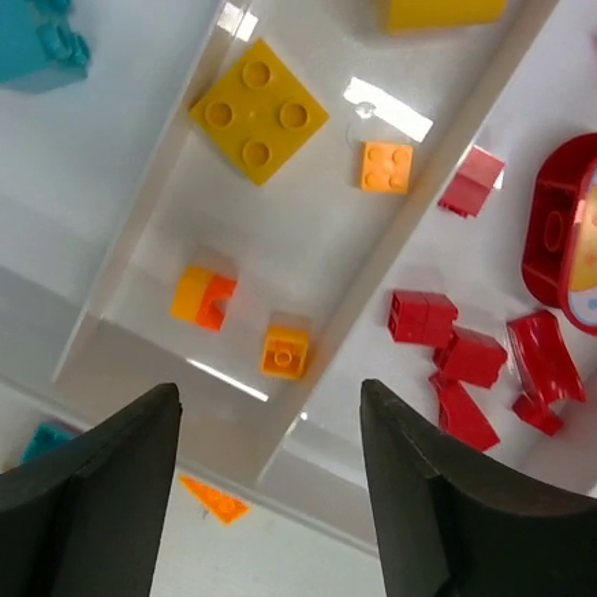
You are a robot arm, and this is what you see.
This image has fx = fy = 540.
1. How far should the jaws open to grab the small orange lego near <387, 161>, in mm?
I'd say 16 mm.
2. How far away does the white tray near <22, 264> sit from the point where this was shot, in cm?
It's about 20.2 cm away.
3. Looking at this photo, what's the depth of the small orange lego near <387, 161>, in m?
0.178 m from the camera.
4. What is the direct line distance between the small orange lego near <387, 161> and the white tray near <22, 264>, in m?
It comes to 0.138 m.
